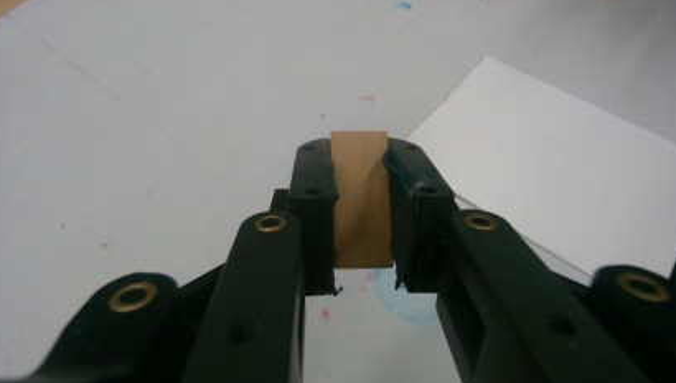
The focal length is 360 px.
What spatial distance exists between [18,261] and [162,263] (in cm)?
8.6

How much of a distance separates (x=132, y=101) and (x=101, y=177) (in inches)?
2.37

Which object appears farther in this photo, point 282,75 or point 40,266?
point 282,75

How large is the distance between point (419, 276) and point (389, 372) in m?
0.11

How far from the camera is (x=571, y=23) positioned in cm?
26.1

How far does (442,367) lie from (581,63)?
0.726ft

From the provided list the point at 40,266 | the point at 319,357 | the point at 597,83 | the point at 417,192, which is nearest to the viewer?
the point at 417,192

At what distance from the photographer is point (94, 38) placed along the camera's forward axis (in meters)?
0.28

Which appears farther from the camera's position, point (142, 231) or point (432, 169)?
point (142, 231)

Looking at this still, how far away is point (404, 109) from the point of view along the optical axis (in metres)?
0.24

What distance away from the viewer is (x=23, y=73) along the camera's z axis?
0.874 ft

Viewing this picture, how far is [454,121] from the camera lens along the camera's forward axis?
230 millimetres

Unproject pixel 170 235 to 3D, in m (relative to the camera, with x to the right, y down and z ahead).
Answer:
(-0.097, 0.026, 0.207)

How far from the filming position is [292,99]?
24.3 centimetres

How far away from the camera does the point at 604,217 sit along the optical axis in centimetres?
19.9

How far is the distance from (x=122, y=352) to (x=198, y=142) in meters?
0.20

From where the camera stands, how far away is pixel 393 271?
192mm

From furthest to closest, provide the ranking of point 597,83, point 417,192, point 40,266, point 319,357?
1. point 597,83
2. point 40,266
3. point 319,357
4. point 417,192

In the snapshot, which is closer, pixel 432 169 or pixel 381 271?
pixel 432 169

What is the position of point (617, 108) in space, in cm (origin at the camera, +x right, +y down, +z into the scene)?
(18.0, -5.3, 22.8)

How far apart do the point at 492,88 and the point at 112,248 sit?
0.846ft

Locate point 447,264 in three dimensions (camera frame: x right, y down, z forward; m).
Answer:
(0.025, 0.017, 0.082)

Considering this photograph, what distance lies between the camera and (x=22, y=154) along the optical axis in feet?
0.77
